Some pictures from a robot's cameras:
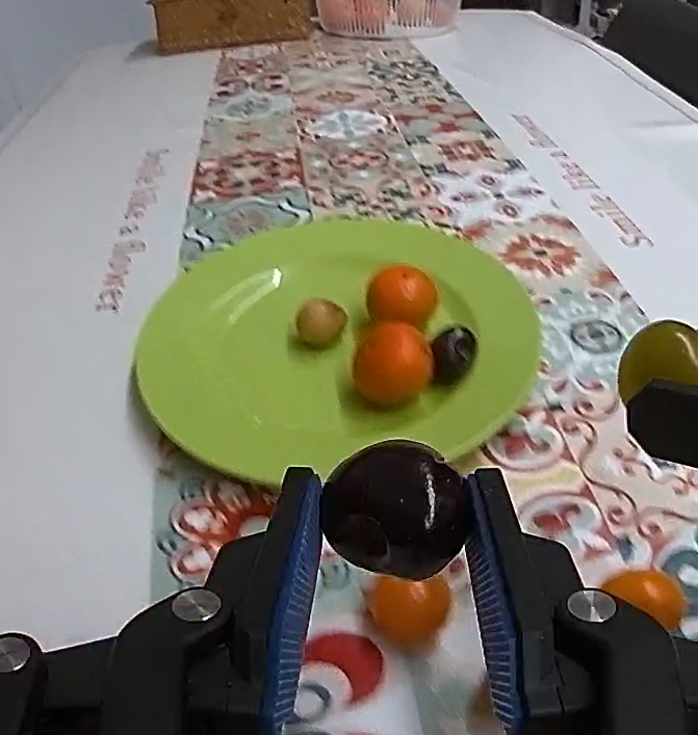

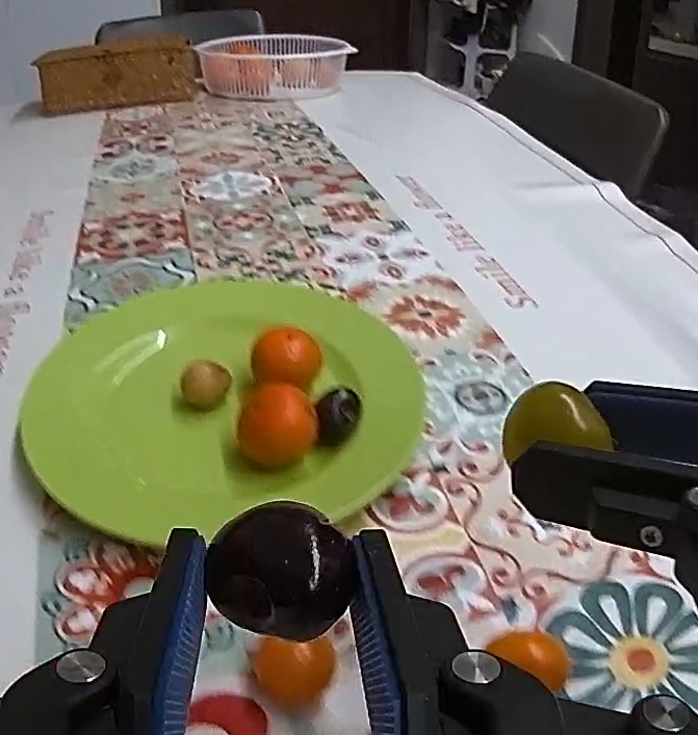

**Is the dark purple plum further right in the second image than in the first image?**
no

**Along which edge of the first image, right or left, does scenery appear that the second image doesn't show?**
left

